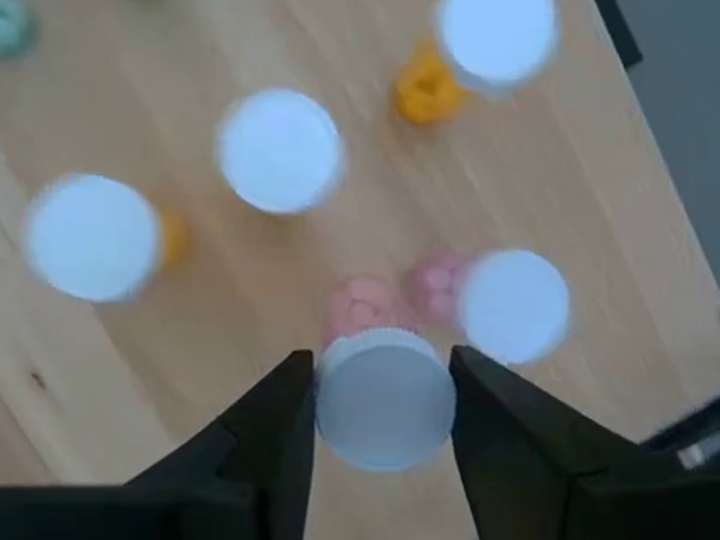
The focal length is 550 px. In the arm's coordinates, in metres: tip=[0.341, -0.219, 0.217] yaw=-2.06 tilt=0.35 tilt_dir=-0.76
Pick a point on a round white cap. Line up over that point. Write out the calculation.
Round white cap: pixel (91, 218)
Where the gripper would land: (380, 371)
Error right in the picture ≈ -0.059 m
Error up in the picture ≈ 0.031 m
Picture right, in the arm's axes = (cos(yaw), sin(yaw)) = (cos(-2.06), sin(-2.06)) = (-0.470, -0.883)
Picture up, in the arm's axes = (-sin(yaw), cos(yaw)) = (0.883, -0.470)
Move = error right × picture right + error up × picture up = -0.059 × (-0.470, -0.883) + 0.031 × (0.883, -0.470) = (0.055, 0.038) m
New position = tip + move = (0.341, -0.219) + (0.055, 0.038) = (0.396, -0.181) m
Distance to move = √(0.055² + 0.038²) = 0.067 m
Lined up to begin with (within 0.02 m)? 0.067 ≥ 0.02, so no
